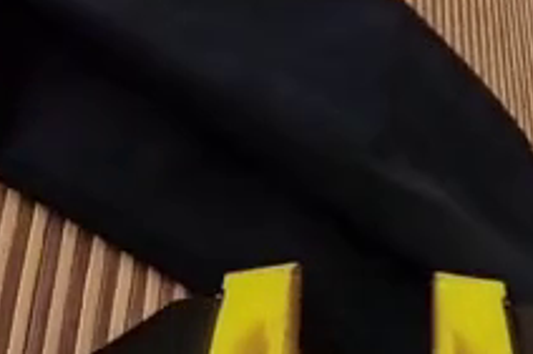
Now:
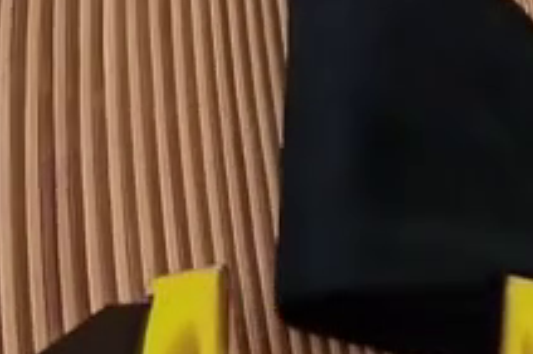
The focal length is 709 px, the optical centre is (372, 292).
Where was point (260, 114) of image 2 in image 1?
hidden
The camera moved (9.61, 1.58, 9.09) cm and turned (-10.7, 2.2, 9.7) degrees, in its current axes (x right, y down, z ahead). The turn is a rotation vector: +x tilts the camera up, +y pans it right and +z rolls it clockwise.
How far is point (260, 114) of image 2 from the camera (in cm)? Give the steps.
Match in image 1: hidden, so can't triangulate
Depth ≈ 22.7 cm
